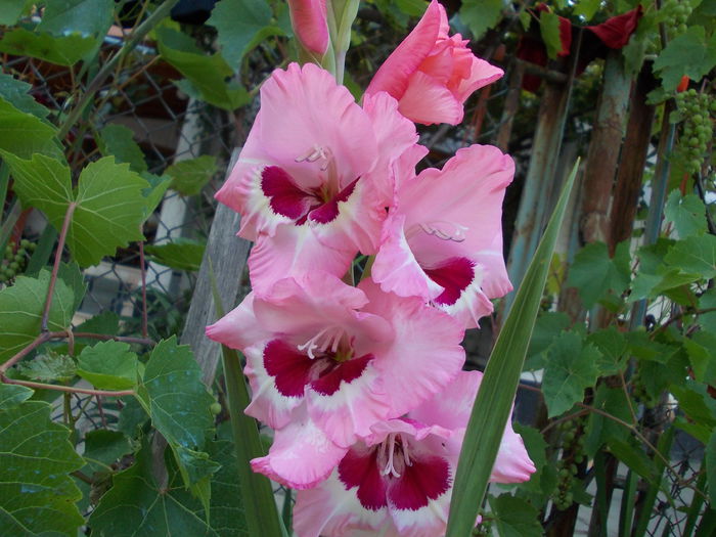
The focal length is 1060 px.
> Estimate the camera's range to the bunch of unripe green grapes located at (569, 461). A rough figure will do. Reply in plain English.
Somewhere near 1064 mm.
> Tell me if the red object in background is farther away than the pink flower with white center located at (336, 365). Write 1 for yes and 0 for no.
1
> Range to the vertical wooden plank located at (226, 280)? A rough figure will do. Reply in plain English.
Approximately 696 mm.
> For the grape vine leaf located at (180, 410) and pixel (506, 370), whose distance to the camera is larger? Reply in plain English.
It's the grape vine leaf located at (180, 410).
> Is pixel (433, 103) or pixel (205, 311) the nearer one? Reply in plain English.
Pixel (433, 103) is the nearer one.
> Could you check if pixel (440, 237) is closer to the camera than 280 mm? Write 1 for yes and 0 for no.
0
> Please compute the straight-line distance between the bunch of unripe green grapes located at (569, 461) and the pink flower with white center located at (336, 365). A rough figure will do. Reply in plain English.
~617 mm
